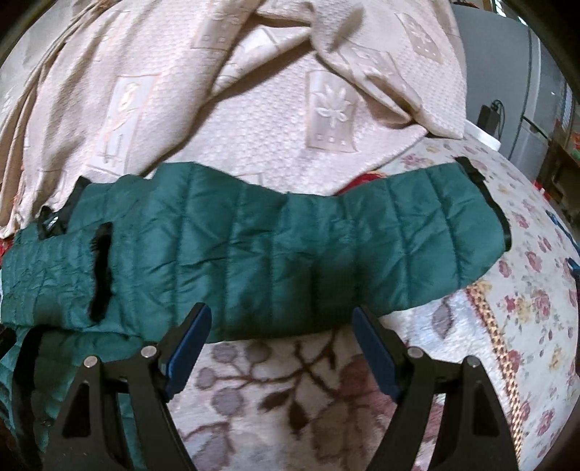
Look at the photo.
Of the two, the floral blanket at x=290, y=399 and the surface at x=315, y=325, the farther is the surface at x=315, y=325.
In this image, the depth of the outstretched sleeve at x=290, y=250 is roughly 22.7cm.
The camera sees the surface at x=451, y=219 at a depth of 14.3cm.
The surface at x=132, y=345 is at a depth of 16.7cm.
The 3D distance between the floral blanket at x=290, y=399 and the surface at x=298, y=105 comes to 33.4cm.
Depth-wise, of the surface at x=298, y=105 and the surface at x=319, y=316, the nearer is the surface at x=319, y=316.
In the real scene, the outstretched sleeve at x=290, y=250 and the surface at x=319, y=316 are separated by 7.3cm, point to point.
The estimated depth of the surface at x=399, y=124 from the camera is 28.9cm.
